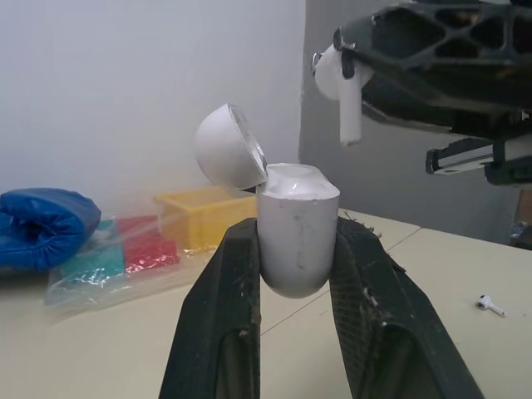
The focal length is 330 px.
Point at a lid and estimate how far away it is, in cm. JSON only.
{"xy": [229, 155], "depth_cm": 7.4}
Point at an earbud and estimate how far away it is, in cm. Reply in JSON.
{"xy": [485, 302], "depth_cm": 35.9}
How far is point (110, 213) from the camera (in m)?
0.583
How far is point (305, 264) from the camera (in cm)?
7.8
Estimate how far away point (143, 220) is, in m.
0.584
